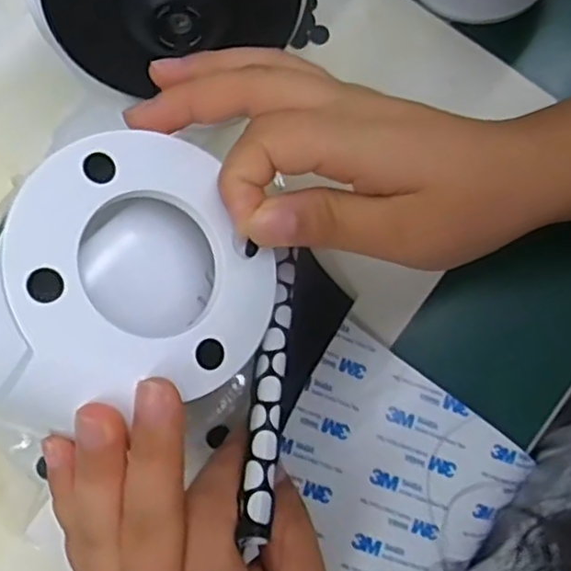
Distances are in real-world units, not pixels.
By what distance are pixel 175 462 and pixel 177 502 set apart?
12 mm

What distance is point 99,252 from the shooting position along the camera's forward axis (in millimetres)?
216

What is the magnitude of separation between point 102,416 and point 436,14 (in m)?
0.268

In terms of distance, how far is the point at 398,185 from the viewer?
20.8cm

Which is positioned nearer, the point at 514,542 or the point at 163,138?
the point at 163,138

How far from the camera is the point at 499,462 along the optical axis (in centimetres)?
30.3

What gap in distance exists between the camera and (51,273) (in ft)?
0.635

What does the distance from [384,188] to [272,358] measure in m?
0.073

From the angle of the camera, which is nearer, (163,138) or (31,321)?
(31,321)

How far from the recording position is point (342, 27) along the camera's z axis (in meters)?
0.339

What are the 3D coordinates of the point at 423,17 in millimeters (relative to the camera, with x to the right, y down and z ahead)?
(72, -141, 338)

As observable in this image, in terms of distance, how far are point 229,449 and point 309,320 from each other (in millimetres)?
84

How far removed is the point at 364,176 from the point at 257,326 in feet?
0.203

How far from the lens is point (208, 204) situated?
222 millimetres

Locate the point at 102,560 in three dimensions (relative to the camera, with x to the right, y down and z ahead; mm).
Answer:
(-54, 81, 204)

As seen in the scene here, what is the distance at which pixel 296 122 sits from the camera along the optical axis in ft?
0.691

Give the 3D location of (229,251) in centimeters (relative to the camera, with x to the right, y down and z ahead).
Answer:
(-1.9, -1.2, 22.5)

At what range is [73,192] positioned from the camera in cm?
20.0

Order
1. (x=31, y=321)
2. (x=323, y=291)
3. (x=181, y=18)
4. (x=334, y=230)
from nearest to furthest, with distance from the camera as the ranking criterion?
(x=31, y=321), (x=334, y=230), (x=181, y=18), (x=323, y=291)

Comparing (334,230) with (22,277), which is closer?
(22,277)

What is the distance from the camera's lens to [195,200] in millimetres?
221

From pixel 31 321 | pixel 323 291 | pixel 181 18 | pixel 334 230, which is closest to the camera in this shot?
pixel 31 321

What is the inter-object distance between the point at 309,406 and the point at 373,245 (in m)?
0.108
